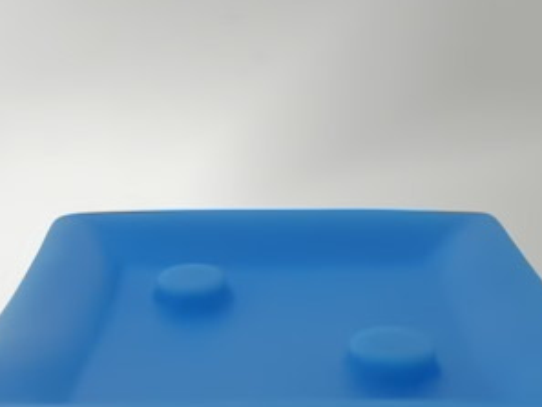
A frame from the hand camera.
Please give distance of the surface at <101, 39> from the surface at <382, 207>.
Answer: 8 centimetres.
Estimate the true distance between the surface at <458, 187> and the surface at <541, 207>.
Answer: 2 centimetres.
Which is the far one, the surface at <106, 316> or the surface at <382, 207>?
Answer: The surface at <382, 207>.
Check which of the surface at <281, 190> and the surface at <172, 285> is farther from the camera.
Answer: The surface at <281, 190>.
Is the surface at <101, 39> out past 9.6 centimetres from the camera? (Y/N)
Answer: Y.
